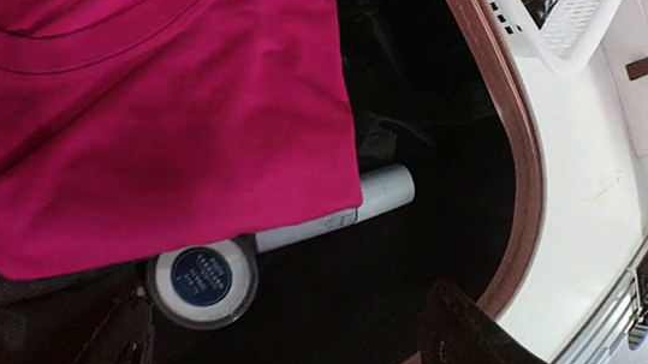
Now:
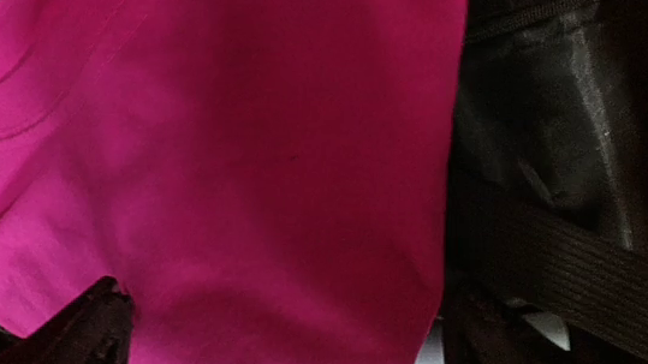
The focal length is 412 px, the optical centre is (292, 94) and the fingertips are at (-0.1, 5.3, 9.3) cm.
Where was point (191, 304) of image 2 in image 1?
[252, 117]
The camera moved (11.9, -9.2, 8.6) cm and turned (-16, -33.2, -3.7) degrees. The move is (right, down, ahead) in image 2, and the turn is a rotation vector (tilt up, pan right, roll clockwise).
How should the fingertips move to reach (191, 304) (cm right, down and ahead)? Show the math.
Same point in image 1: (252, 117)
Lens distortion: noticeable, but triangulation still works here
Corrected for the turn = (252, 117) rotated by (16, 33.2, 3.7) degrees = (515, -2)
Shift in x = 515 − 191 = 324 px
Pixels from centre = 515 − 292 = 223 px
Depth = (focal length × move right − pixels from centre × move ahead) ÷ shift = (412 × 11.9 − 223 × 8.6) ÷ 324 = (4902.8 − 1917.8) ÷ 324 = 2985 ÷ 324 = 9.2 cm
Right of the camera ≈ -2.5 cm
Down from the camera ≈ 5.3 cm
Offset = (right, down, depth) − fingertips = (-2.5, 5.3, 9.2) − (-0.1, 5.3, 9.3) = (-2.4, 0.0, -0.1) cm
Would closing now pinch that exact spot? maybe
